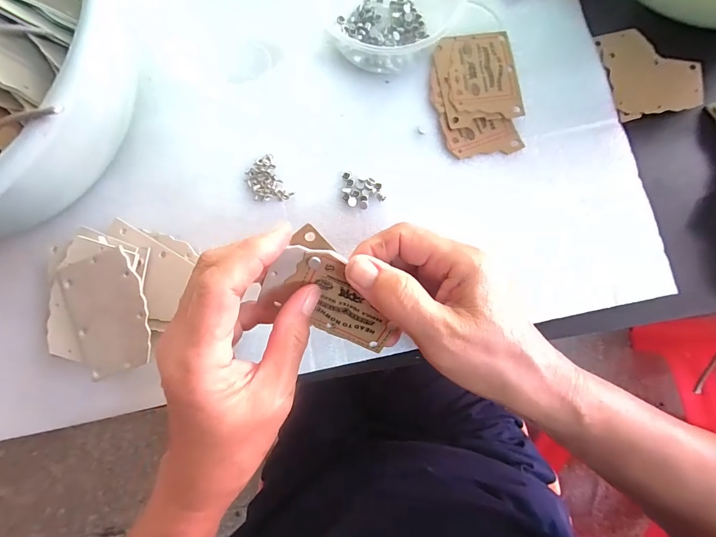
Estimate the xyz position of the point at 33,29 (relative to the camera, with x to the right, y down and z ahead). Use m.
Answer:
(-0.205, -0.150, 0.219)

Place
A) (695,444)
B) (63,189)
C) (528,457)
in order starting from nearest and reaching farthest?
(695,444) → (63,189) → (528,457)

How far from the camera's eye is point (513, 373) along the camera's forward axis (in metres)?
0.170

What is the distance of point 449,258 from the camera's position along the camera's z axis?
18.3cm

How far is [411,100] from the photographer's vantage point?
28.4 centimetres

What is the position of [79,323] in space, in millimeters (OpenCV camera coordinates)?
(-198, 39, 247)

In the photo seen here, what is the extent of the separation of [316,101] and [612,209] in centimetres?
24.8

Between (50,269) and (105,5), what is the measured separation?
7.10 inches

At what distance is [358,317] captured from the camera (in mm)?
212

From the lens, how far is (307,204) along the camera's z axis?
0.272 m

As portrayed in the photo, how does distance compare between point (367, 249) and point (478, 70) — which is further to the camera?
point (478, 70)

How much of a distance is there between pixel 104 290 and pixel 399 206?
0.725 feet

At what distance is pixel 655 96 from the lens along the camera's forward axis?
286 millimetres

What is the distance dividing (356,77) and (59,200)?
0.244 meters

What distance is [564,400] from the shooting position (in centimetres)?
17.3

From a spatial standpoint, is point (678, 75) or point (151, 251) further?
point (678, 75)

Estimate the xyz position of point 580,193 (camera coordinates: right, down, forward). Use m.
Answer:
(0.174, -0.059, 0.272)

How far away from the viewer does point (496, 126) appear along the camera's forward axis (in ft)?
0.907

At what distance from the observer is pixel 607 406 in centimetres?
17.8

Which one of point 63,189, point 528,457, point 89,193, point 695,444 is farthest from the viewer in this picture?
point 528,457

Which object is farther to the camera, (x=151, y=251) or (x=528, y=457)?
(x=528, y=457)

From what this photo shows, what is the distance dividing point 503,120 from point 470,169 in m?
0.048

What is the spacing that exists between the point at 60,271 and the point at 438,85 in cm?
32.0
